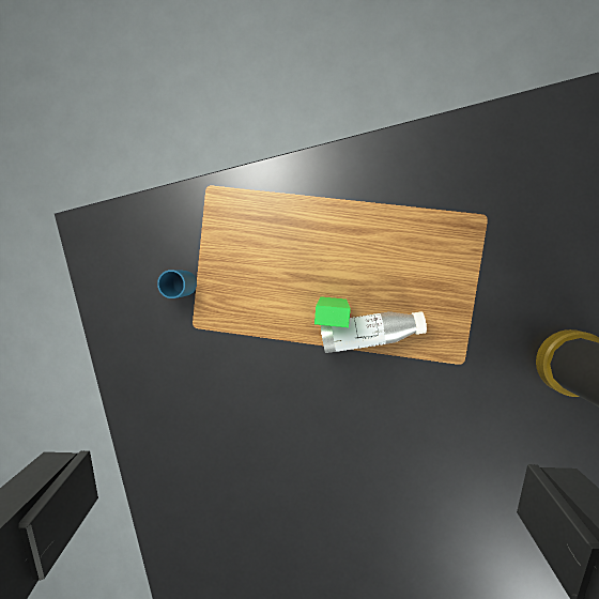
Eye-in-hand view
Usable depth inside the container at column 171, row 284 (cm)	5cm
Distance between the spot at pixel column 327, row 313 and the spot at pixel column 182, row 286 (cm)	26cm
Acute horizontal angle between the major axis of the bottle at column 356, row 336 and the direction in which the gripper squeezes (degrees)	11 degrees
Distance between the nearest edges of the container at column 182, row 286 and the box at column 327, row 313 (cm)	19cm
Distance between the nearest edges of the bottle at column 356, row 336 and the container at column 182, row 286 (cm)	19cm
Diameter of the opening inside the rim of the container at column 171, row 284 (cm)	4cm
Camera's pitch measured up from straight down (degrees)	7 degrees
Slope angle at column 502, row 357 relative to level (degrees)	0 degrees
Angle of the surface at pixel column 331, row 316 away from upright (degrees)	90 degrees
